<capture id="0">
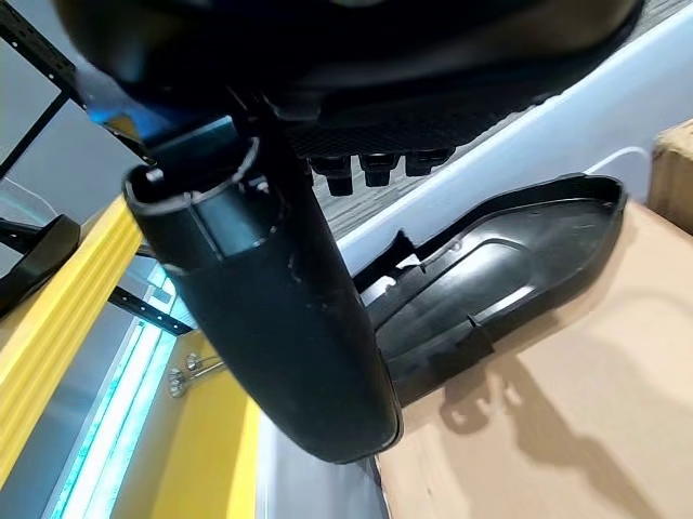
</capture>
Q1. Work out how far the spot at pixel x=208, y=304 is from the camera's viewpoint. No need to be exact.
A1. The camera is separated from the spot at pixel x=208, y=304 by 60 mm.

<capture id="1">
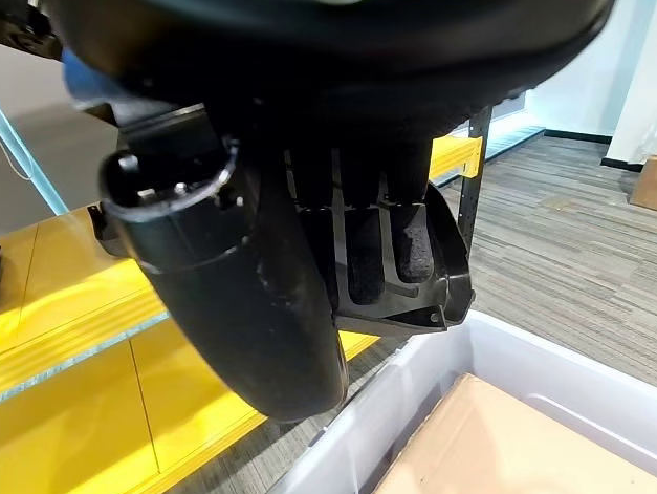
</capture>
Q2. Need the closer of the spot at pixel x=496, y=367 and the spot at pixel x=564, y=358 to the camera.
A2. Comparing the spot at pixel x=496, y=367 and the spot at pixel x=564, y=358, the smaller distance from the camera belongs to the spot at pixel x=564, y=358.

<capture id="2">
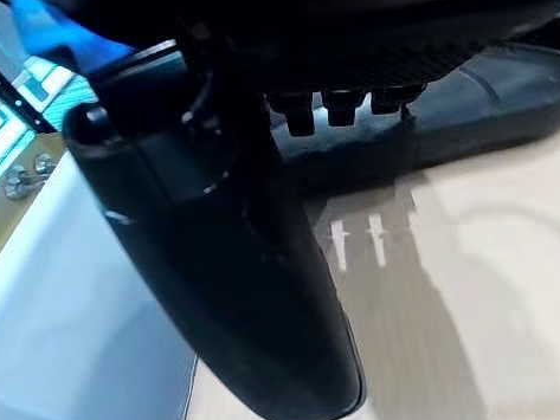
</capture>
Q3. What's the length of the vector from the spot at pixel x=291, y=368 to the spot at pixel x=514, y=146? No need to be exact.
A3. The spot at pixel x=291, y=368 and the spot at pixel x=514, y=146 sit about 228 mm from each other.

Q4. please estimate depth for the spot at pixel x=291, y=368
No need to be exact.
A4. The camera is separated from the spot at pixel x=291, y=368 by 75 mm.

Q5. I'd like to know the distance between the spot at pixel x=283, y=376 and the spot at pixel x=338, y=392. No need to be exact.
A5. The spot at pixel x=338, y=392 lies at a distance from the spot at pixel x=283, y=376 of about 16 mm.

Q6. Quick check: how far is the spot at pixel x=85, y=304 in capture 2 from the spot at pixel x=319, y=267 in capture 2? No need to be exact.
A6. Straight-line distance, the spot at pixel x=85, y=304 in capture 2 to the spot at pixel x=319, y=267 in capture 2: 173 mm.

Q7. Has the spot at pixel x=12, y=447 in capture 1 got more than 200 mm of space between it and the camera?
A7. Yep

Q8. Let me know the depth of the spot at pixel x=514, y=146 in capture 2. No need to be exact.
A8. The estimated depth of the spot at pixel x=514, y=146 in capture 2 from the camera is 227 mm.

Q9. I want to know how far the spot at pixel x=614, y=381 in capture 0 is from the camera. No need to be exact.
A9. The camera sees the spot at pixel x=614, y=381 in capture 0 at a depth of 224 mm.

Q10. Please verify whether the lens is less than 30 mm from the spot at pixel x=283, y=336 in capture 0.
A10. Nope

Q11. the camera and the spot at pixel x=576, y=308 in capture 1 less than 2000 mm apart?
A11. Yep

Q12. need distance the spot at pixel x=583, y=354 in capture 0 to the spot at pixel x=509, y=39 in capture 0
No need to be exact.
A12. The estimated distance from the spot at pixel x=509, y=39 in capture 0 to the spot at pixel x=583, y=354 in capture 0 is 272 mm.

